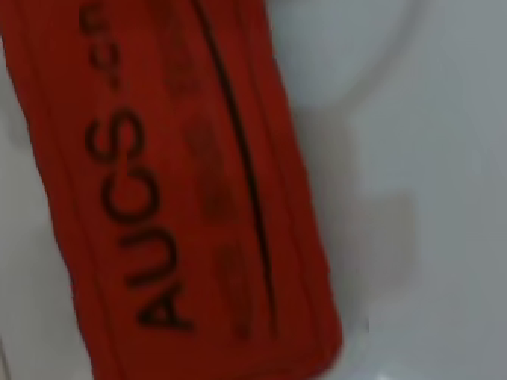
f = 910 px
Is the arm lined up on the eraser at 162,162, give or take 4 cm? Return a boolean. True
